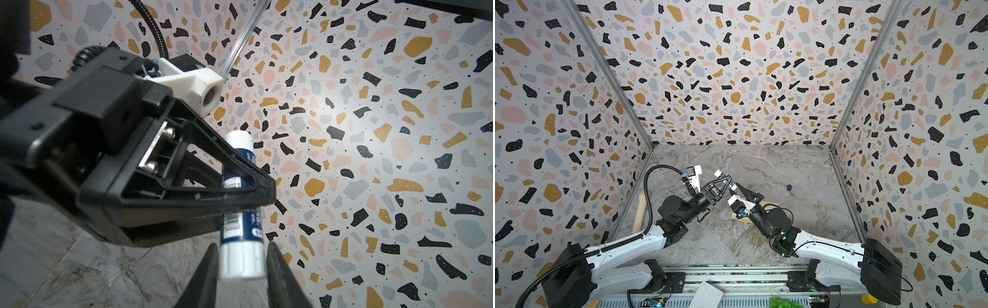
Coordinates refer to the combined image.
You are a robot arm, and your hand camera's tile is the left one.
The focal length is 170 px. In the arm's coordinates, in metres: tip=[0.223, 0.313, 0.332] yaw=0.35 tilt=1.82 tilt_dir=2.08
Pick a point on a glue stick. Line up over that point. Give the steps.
Glue stick: pixel (241, 232)
Going straight down, the gripper lands at: (240, 250)
Offset right in the picture ≈ -0.005 m
Offset up in the picture ≈ 0.000 m
Picture right, in the arm's axes = (cos(yaw), sin(yaw)) = (cos(0.35), sin(0.35)) = (0.939, 0.343)
Picture up, in the arm's axes = (-sin(yaw), cos(yaw)) = (-0.343, 0.939)
Move = offset right × picture right + offset up × picture up = -0.005 × (0.939, 0.343) + 0.000 × (-0.343, 0.939) = (-0.005, -0.002) m
Target = tip + move = (0.223, 0.313) + (-0.005, -0.002) = (0.218, 0.311) m
Distance to move = √((-0.005)² + (-0.002)²) = 0.005 m
Lined up already (within 0.02 m)? 0.005 < 0.02, so yes
